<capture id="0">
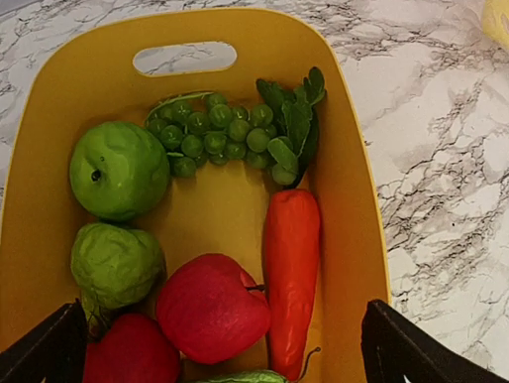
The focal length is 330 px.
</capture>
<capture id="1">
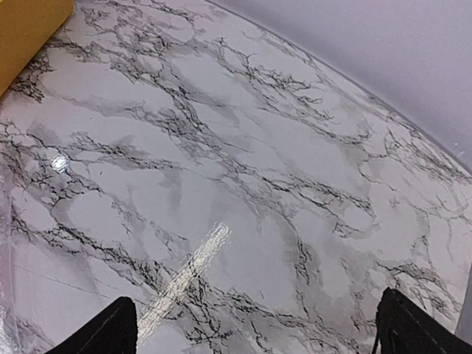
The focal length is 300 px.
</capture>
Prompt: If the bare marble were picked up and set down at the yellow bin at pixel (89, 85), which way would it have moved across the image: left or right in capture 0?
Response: Left.

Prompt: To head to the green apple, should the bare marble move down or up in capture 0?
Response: Down.

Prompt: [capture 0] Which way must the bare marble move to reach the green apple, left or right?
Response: Left.

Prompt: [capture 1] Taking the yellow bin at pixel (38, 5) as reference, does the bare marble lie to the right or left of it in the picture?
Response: Right.

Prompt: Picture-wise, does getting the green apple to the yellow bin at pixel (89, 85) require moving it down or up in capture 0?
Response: Up.

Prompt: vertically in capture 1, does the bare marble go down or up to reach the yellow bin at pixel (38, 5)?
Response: Up.

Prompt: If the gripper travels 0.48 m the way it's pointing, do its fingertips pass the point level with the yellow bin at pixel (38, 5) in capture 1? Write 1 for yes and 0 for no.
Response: 1

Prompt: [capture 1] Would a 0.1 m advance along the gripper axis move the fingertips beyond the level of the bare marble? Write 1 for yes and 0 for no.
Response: 0

